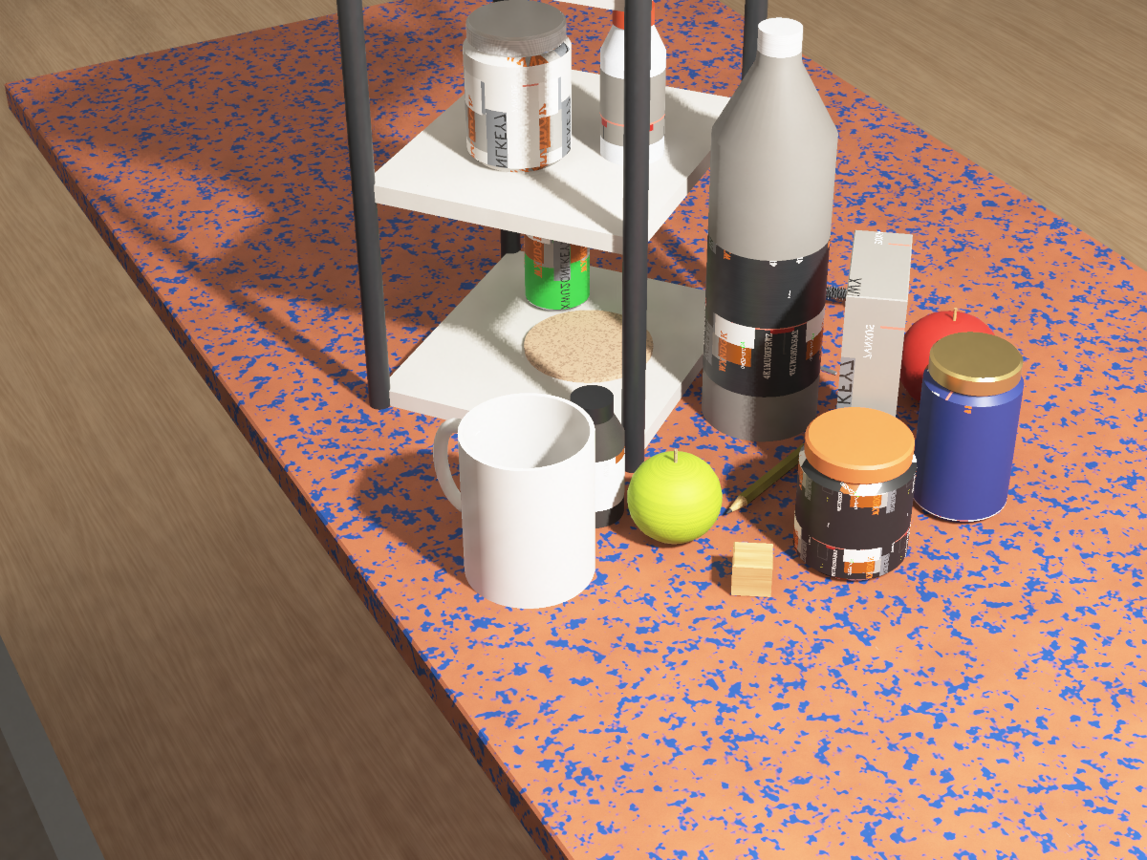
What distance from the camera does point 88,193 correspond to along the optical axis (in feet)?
5.864

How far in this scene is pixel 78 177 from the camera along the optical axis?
181.4 cm

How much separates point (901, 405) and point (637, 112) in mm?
366

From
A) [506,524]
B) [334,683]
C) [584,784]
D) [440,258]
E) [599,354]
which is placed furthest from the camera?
[334,683]

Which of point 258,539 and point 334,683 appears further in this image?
point 258,539

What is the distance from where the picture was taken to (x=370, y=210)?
4.581 feet

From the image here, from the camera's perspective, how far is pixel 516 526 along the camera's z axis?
4.130 ft

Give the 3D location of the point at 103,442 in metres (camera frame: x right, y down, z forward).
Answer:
(-0.628, 0.017, 2.605)

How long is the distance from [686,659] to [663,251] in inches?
20.89

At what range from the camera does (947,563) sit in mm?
1334

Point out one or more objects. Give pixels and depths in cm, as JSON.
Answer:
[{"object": "mug", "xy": [524, 508], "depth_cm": 125.0}, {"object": "jar", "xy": [517, 85], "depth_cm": 135.9}]

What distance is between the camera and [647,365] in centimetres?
151.6

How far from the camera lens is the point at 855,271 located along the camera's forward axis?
1.306m

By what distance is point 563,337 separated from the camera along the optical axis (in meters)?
1.542

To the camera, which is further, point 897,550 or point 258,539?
point 258,539

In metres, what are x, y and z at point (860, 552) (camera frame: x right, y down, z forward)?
(0.191, 0.082, 1.298)

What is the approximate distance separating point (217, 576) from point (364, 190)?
1082mm

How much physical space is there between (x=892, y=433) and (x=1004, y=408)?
82mm
